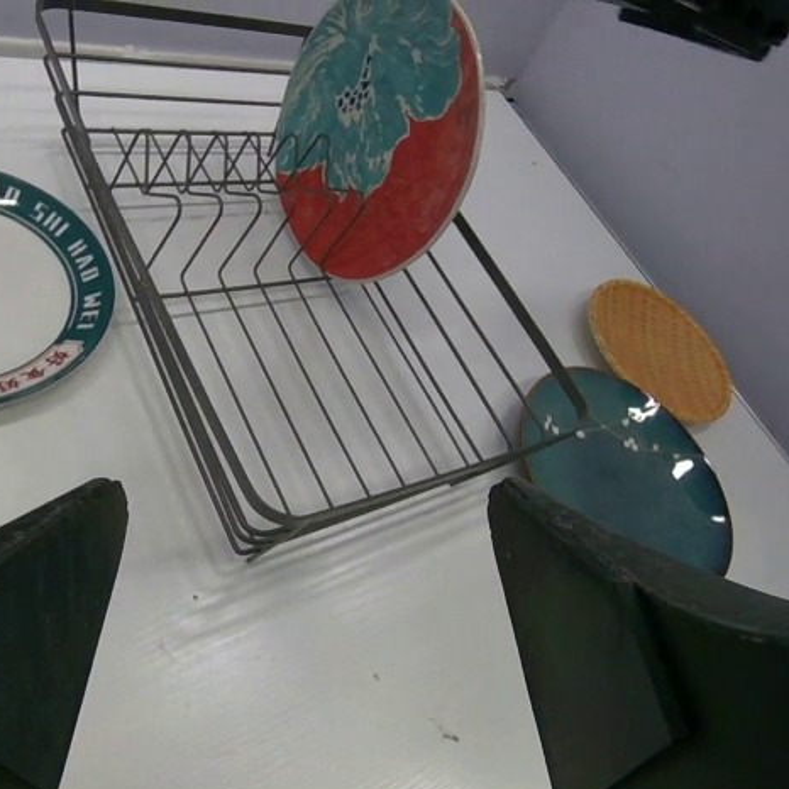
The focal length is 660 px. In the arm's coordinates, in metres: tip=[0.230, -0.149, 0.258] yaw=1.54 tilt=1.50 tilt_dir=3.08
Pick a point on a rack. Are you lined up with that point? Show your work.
Rack: pixel (331, 398)
Spot straight below the gripper: (143, 703)
Error right in the image ~ 0.102 m
Error up in the image ~ 0.218 m
Image right, in the arm's axes = (cos(yaw), sin(yaw)) = (cos(1.54), sin(1.54)) = (0.031, 1.000)
Image up, in the arm's axes = (-sin(yaw), cos(yaw)) = (-1.000, 0.031)
Move = error right * image right + error up * image up = 0.102 * (0.031, 1.000) + 0.218 * (-1.000, 0.031) = (-0.215, 0.109) m
New position = tip + move = (0.230, -0.149) + (-0.215, 0.109) = (0.015, -0.040) m
Length of the move = sqrt((-0.215)**2 + 0.109**2) = 0.241 m
Lined up (within 0.02 m)? 0.241 >= 0.02, so no
